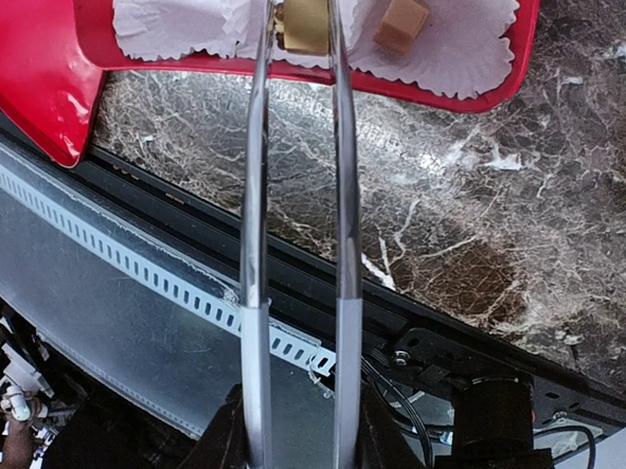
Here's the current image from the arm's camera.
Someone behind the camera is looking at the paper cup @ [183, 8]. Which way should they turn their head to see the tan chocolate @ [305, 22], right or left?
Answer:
Right
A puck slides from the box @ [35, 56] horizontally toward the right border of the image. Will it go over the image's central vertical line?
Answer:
Yes
